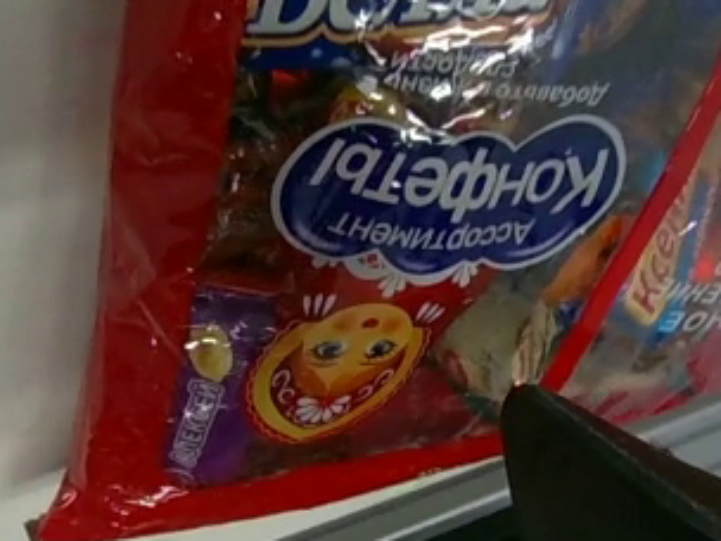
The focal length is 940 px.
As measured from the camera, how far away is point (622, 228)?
198mm

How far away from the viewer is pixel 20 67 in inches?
6.40

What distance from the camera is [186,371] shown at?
0.175 m

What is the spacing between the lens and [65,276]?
0.193m

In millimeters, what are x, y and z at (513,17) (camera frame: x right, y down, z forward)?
(24, -40, 154)

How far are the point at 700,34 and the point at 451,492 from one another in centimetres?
19.7

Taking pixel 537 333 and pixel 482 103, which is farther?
pixel 537 333

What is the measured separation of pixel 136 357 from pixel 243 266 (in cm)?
2.9

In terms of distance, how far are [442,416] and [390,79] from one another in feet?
0.302

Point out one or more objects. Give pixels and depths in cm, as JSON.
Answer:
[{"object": "red candy bag", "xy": [423, 188], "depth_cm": 16.6}]

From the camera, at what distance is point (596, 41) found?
163mm

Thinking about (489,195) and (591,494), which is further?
(489,195)

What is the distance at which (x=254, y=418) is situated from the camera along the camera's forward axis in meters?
0.187

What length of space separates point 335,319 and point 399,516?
0.160 m

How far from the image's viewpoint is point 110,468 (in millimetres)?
188

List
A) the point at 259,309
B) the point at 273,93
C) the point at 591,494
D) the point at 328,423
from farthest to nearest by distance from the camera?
the point at 328,423 → the point at 259,309 → the point at 273,93 → the point at 591,494

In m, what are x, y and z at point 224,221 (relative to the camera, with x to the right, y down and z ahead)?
(-0.024, -0.008, 0.159)

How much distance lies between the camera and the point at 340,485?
21.7 cm
